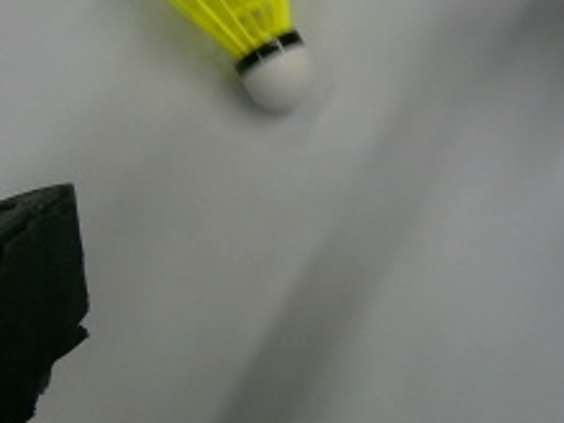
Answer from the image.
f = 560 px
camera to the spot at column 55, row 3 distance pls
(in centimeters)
It's roughly 22.2 centimeters from the lens.
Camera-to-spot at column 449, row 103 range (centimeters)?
The camera is 22.1 centimeters from the spot at column 449, row 103.
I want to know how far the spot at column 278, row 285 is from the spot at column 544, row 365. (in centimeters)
About 10.1 centimeters, straight-line.
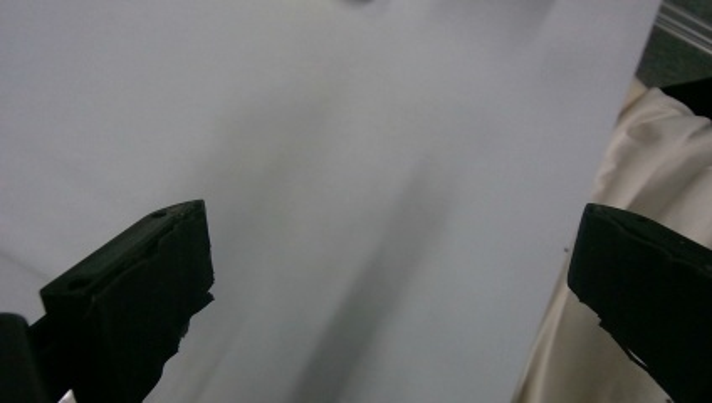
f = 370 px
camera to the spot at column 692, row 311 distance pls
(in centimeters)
It's roughly 6.1 centimeters from the lens.
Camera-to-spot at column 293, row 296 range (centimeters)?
The camera is 18.9 centimeters from the spot at column 293, row 296.
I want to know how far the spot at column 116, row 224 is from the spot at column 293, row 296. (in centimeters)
About 10.0 centimeters, straight-line.
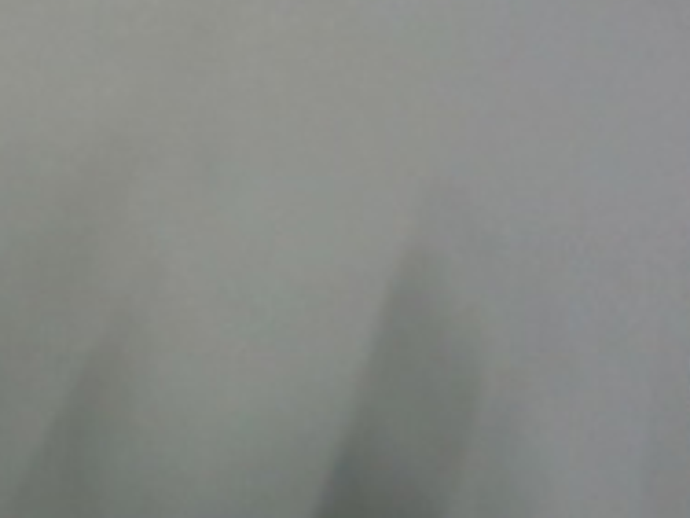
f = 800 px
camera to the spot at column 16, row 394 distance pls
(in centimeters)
It's roughly 12.8 centimeters from the lens.
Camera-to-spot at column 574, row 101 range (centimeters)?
The camera is 19.8 centimeters from the spot at column 574, row 101.
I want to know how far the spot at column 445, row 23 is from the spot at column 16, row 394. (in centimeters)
About 13.3 centimeters, straight-line.
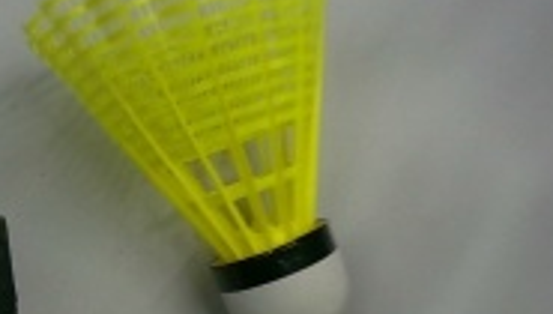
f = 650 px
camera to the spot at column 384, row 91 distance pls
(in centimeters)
It's roughly 18.0 centimeters from the lens.
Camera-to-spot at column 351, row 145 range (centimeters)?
The camera is 17.2 centimeters from the spot at column 351, row 145.
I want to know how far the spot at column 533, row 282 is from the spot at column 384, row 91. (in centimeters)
About 6.5 centimeters, straight-line.
